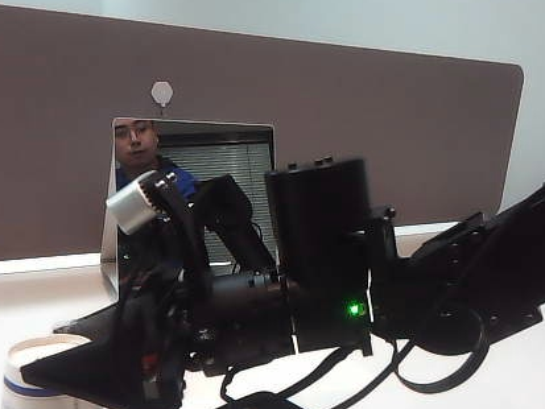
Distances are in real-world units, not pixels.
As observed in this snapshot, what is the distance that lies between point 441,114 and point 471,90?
0.277 feet

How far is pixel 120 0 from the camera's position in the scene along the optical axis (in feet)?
12.79

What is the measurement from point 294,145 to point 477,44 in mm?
872

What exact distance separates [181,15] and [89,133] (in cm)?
268.1

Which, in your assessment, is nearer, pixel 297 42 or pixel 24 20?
pixel 24 20

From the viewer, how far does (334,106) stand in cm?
100.8

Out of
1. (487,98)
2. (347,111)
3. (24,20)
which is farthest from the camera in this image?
(487,98)

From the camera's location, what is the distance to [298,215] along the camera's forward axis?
334mm

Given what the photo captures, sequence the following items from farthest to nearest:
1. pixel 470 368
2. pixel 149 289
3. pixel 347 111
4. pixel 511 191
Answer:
1. pixel 511 191
2. pixel 347 111
3. pixel 149 289
4. pixel 470 368

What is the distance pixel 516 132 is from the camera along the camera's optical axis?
1.50 m

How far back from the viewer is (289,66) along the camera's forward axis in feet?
3.11

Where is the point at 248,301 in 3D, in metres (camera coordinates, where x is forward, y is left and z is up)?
(0.342, 0.014, -0.056)

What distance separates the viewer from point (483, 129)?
1.21 meters

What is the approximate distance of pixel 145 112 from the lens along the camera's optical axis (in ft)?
2.77

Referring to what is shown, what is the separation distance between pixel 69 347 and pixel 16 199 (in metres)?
0.47

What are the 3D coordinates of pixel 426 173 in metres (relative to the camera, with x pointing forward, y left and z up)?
(1.154, -0.296, 0.059)

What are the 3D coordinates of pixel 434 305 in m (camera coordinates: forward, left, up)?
(0.315, -0.086, -0.053)

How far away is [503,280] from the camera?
30.4cm

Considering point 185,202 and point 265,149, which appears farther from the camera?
point 265,149

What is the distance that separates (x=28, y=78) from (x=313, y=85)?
433 mm

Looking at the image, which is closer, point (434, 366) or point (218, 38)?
point (434, 366)

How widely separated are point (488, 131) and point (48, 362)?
1.07m

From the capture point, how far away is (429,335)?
0.32 meters
